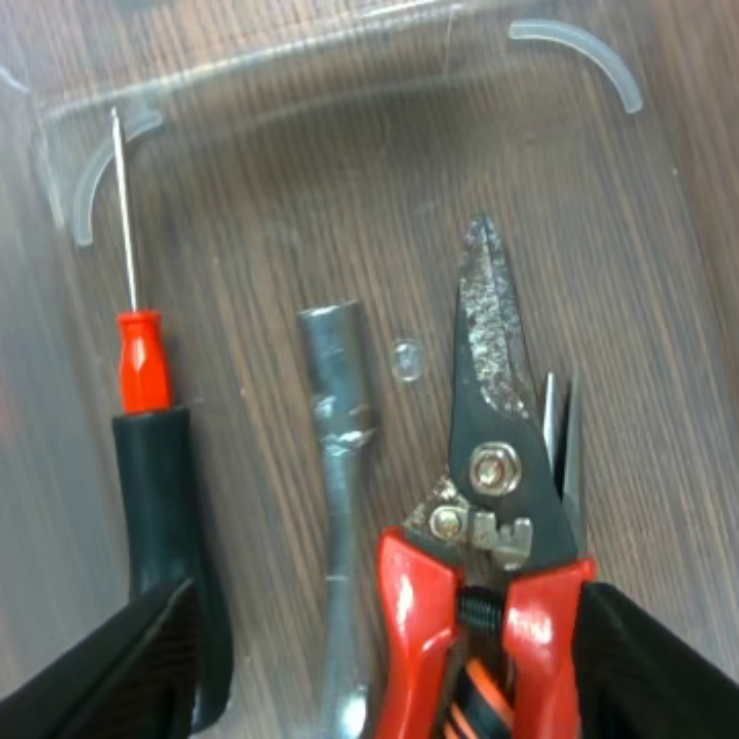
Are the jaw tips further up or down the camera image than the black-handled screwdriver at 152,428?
down
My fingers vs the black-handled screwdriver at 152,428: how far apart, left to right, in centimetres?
5.3 cm to the left
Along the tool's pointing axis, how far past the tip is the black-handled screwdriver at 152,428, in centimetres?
6.0 cm
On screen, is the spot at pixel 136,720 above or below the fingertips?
below
